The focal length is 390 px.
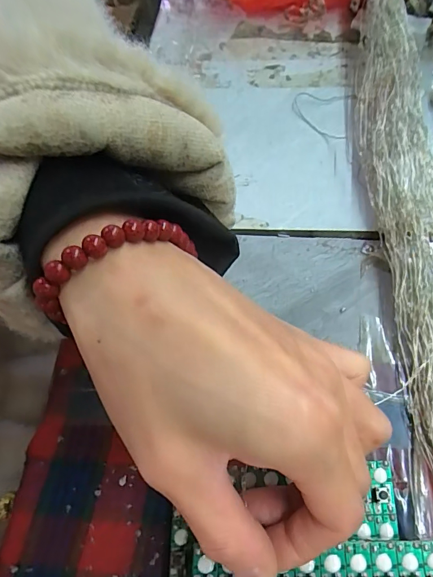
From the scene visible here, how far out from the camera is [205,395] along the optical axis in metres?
0.099

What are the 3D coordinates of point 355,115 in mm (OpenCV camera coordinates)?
(92, -110, 262)

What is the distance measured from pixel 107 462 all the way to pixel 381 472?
131mm

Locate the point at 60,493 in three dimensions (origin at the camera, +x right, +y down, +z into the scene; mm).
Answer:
(-72, 98, 188)

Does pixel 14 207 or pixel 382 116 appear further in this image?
pixel 382 116

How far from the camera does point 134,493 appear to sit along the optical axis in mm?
182

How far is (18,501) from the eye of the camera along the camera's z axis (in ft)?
0.628

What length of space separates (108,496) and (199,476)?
10.3 cm

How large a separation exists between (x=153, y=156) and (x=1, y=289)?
0.064 meters

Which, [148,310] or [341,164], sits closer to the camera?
[148,310]

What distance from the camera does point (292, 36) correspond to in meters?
0.324

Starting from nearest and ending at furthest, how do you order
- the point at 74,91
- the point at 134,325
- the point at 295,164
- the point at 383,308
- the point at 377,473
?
the point at 134,325
the point at 74,91
the point at 377,473
the point at 383,308
the point at 295,164

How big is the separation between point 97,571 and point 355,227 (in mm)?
220

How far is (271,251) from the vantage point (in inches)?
9.26

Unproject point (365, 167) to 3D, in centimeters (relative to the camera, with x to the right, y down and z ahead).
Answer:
(9.2, -7.2, 23.8)

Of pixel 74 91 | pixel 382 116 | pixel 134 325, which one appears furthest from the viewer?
pixel 382 116

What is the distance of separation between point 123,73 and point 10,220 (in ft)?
0.188

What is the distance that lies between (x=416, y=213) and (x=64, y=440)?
0.696 ft

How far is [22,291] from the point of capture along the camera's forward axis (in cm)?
14.0

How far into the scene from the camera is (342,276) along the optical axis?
8.57 inches

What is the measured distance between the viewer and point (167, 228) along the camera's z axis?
130 millimetres

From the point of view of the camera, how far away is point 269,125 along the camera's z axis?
284mm

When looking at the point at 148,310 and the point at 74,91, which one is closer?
the point at 148,310
